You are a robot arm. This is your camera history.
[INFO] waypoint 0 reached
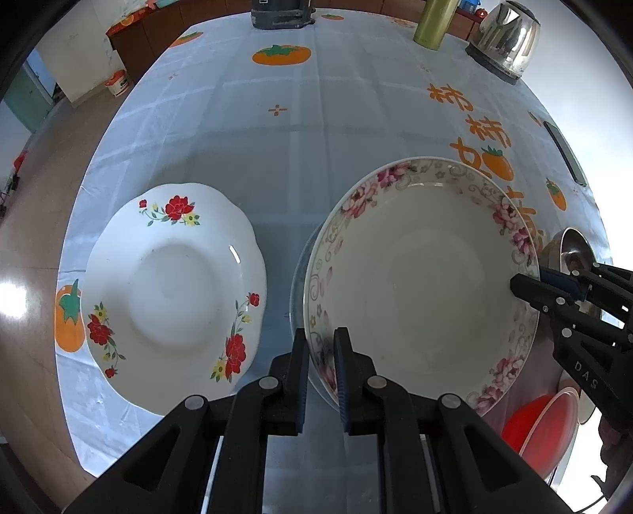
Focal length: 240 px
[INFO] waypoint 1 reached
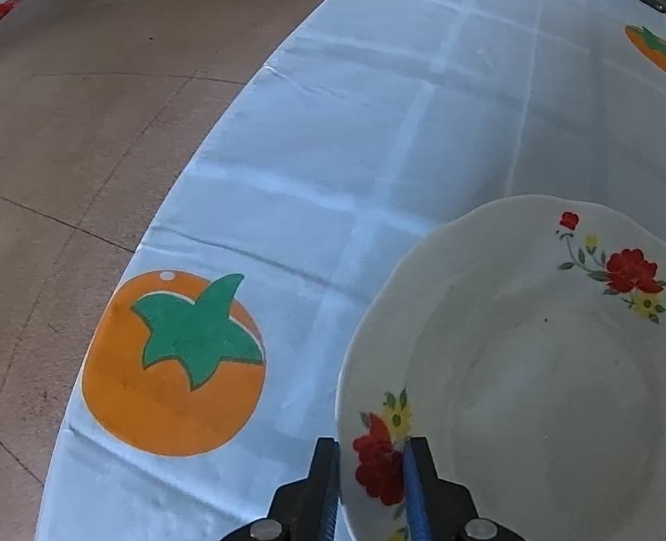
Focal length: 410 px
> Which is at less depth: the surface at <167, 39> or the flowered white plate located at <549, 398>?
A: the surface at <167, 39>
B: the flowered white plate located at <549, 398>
B: the flowered white plate located at <549, 398>
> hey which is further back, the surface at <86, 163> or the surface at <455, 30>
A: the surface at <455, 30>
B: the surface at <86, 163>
B: the surface at <86, 163>
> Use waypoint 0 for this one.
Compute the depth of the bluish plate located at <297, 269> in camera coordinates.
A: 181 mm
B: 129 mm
A: 181 mm
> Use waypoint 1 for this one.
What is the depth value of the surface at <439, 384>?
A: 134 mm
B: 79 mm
A: 134 mm
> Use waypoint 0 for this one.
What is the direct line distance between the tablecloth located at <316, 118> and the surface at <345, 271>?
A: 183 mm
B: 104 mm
A: 183 mm
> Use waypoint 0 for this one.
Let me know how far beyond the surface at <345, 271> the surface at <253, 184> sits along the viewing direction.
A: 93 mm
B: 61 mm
B: 61 mm
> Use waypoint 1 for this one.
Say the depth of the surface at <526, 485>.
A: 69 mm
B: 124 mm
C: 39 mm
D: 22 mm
B: 124 mm
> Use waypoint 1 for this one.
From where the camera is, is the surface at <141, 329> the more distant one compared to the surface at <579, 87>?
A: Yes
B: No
B: No
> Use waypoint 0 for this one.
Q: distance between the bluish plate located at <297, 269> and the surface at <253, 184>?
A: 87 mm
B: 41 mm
A: 87 mm
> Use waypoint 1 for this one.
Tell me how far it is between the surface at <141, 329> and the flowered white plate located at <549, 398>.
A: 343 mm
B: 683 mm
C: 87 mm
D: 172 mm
D: 172 mm
